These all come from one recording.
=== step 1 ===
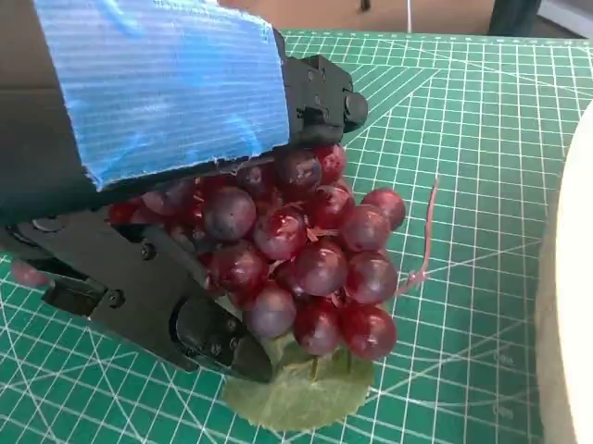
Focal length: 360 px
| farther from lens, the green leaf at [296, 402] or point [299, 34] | point [299, 34] |
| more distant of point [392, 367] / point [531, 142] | point [531, 142] |
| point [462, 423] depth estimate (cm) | 11.6 |
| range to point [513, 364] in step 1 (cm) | 12.5 |
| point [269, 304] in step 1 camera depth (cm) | 10.8 |
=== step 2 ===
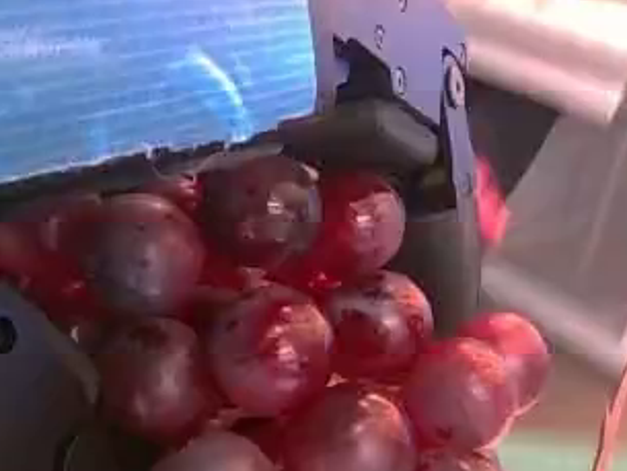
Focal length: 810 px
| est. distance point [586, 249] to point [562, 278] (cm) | 8.4 |
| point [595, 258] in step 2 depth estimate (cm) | 160.8 |
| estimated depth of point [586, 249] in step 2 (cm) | 160.9 |
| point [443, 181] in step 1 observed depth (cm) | 17.7 |
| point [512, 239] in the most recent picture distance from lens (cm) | 168.2 |
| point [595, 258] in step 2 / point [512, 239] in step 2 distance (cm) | 17.0 |
